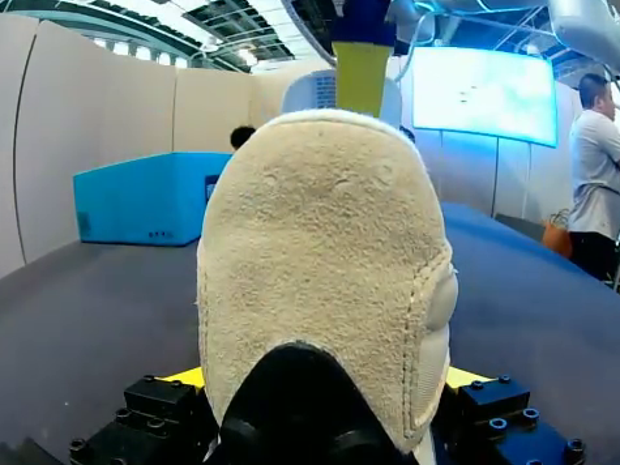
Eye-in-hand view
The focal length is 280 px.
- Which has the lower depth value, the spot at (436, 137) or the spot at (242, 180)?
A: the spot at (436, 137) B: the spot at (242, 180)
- B
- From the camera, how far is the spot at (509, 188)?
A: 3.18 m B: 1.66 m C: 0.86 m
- B
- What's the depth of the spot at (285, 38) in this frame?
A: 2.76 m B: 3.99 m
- B
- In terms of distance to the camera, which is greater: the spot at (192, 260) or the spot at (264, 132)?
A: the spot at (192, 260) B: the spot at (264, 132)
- A
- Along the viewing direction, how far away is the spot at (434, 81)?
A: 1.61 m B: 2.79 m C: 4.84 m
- A
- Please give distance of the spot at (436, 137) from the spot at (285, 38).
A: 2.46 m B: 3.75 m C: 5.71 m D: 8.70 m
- B
